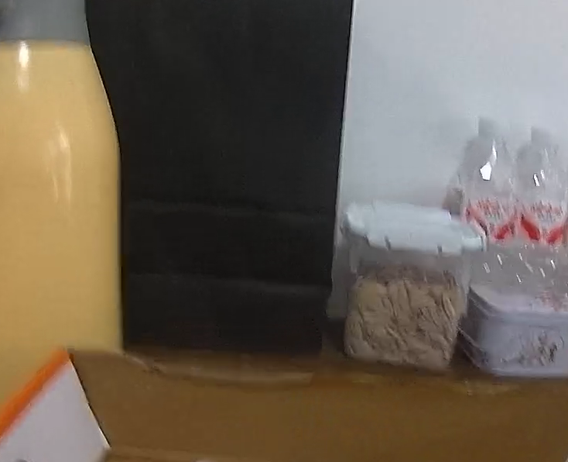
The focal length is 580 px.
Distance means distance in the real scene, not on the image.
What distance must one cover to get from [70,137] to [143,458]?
0.206m

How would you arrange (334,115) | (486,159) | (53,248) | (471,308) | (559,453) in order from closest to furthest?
(559,453) → (53,248) → (334,115) → (471,308) → (486,159)

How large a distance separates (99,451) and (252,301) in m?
0.207

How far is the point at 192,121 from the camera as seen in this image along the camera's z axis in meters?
0.476

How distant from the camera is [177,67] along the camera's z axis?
0.470m

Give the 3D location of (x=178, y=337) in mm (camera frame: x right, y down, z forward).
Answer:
(-94, 93, 501)

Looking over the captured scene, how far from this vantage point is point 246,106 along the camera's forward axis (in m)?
0.471

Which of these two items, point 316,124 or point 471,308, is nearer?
point 316,124

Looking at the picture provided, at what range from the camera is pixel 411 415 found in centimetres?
31.1

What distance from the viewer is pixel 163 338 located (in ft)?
1.644

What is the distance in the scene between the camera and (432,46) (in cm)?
56.7

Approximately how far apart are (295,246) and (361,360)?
0.116 metres

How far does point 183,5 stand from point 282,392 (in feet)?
1.083

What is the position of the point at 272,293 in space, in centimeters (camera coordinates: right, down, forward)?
(-1.0, 5.3, 49.3)

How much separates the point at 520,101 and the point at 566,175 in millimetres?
94

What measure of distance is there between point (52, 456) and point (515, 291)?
0.447 meters

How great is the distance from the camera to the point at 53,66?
0.346m

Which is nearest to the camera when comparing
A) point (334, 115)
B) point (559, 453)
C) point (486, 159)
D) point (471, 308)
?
point (559, 453)

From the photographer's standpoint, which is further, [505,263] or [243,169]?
[505,263]

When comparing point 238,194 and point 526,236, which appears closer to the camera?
point 238,194

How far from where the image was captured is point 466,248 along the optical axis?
456 millimetres

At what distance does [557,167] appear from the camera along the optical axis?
0.577m

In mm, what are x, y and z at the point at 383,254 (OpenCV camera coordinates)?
(82, 19, 476)
